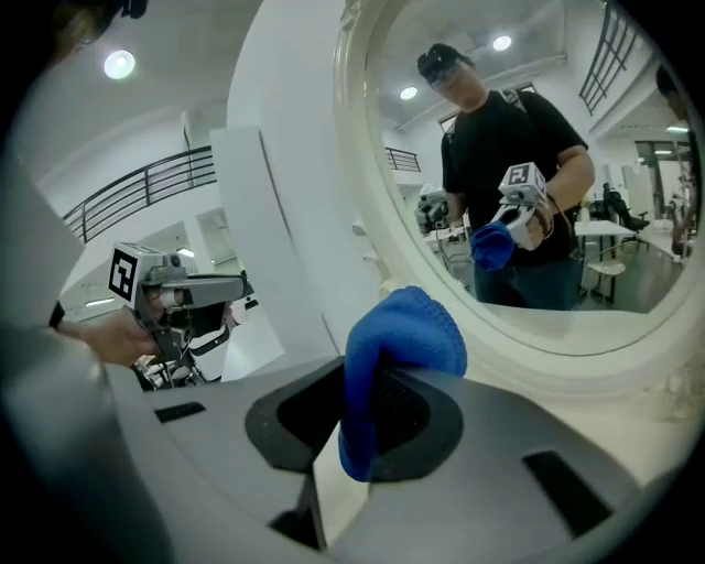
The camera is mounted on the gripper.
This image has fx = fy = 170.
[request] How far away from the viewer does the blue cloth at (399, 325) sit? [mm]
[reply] About 98 millimeters.
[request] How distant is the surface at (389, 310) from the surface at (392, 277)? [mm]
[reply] About 178 millimeters.
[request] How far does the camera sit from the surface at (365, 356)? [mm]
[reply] About 89 millimeters.
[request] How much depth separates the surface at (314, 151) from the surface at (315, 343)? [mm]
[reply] About 460 millimeters.
